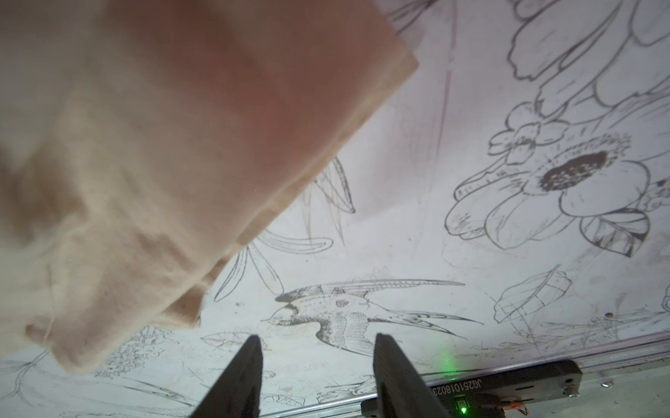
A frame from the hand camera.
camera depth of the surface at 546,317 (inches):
7.2
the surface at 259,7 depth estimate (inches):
2.5
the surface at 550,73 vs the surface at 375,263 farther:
surface at 375,263
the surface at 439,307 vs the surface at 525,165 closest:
surface at 525,165
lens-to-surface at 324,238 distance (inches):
4.8
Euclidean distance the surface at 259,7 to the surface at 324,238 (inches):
3.3
